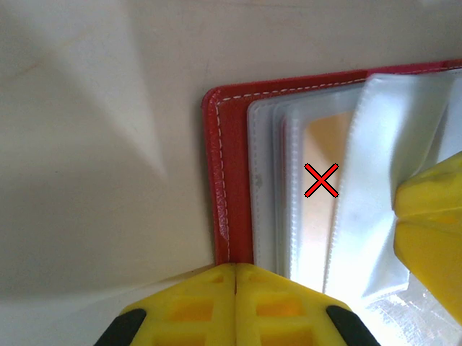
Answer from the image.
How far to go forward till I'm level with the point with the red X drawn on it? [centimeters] 1.4 centimetres in the pointing direction.
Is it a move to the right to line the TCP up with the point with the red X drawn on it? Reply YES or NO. YES
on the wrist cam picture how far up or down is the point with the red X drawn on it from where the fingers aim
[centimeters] Looks like 2.9 centimetres up.
